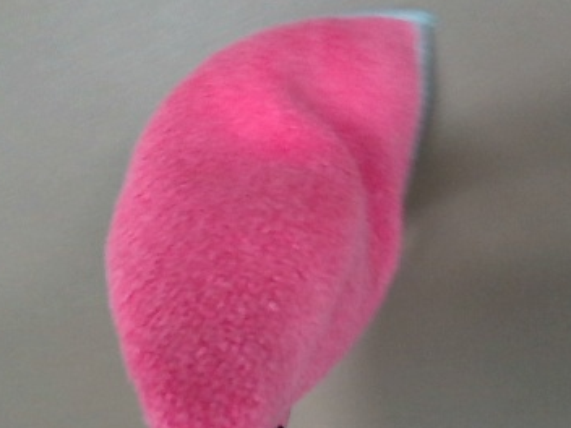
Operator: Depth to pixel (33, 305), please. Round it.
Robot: Estimated at 0.31 metres.
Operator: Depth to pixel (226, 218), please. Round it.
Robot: Estimated at 0.16 metres.
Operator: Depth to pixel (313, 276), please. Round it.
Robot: Estimated at 0.15 metres.
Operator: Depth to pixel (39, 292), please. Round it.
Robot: Estimated at 0.31 metres.
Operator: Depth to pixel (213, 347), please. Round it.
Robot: Estimated at 0.13 metres.
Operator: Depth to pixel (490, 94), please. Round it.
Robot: Estimated at 0.25 metres.
